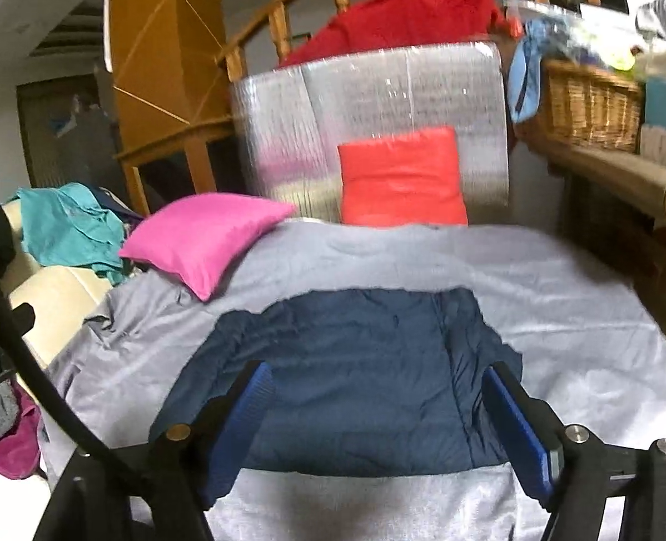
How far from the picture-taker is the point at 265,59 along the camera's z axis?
1.175m

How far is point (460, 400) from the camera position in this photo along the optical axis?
35.0 cm

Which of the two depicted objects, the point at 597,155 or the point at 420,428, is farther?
the point at 597,155

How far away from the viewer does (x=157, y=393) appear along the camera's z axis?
1.724ft

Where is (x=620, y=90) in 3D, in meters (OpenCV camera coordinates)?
(0.632, -0.417, 0.485)

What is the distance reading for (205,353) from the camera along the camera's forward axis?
0.510 m

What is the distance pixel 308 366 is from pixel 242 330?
178 millimetres

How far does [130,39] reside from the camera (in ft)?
3.005

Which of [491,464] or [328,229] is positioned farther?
[328,229]

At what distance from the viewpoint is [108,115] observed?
3598 millimetres

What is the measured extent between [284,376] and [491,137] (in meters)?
1.031

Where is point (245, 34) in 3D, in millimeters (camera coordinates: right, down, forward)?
(-374, -918, 1081)

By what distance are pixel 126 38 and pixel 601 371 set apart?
1.679 meters

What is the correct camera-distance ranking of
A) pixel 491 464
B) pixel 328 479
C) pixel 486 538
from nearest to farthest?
pixel 486 538 → pixel 491 464 → pixel 328 479

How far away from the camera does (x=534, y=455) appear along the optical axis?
0.066 meters

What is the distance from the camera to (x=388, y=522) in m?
0.285

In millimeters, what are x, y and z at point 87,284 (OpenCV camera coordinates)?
(-703, 40, 790)

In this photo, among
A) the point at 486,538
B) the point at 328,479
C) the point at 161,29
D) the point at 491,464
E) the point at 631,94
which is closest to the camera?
the point at 486,538

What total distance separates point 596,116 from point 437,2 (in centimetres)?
69.3

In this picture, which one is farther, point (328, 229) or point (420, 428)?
point (328, 229)

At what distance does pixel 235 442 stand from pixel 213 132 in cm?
127.3

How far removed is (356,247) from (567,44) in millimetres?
736

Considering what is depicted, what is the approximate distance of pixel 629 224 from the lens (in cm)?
69.2
